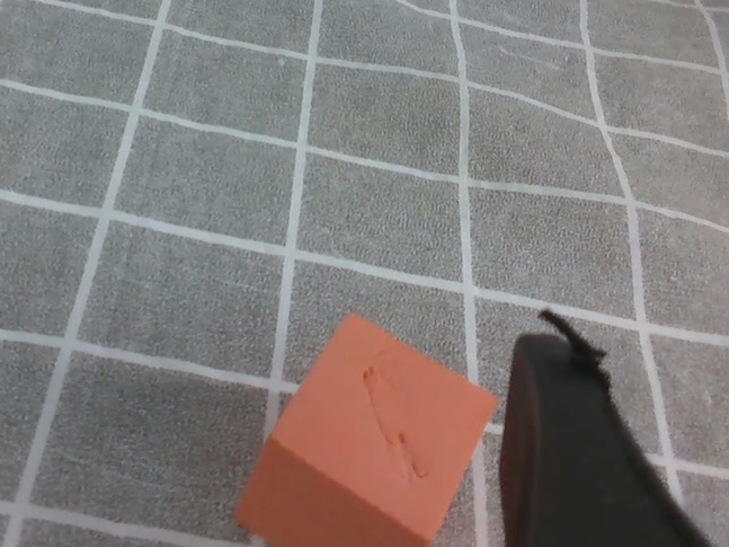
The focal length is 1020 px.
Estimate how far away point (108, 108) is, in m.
0.28
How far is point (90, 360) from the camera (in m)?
0.23
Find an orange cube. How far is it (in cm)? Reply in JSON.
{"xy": [367, 440], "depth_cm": 18.7}
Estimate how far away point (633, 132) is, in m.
0.33
